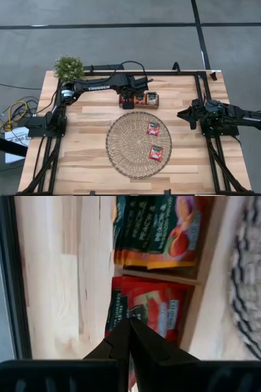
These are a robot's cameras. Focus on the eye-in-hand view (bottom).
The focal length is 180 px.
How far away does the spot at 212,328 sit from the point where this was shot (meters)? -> 0.206 m
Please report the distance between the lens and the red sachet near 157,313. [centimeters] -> 16.0 cm
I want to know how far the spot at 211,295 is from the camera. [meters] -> 0.197 m
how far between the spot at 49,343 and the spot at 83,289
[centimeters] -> 12.0 cm
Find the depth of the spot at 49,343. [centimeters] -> 27.6 cm
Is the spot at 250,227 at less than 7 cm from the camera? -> no
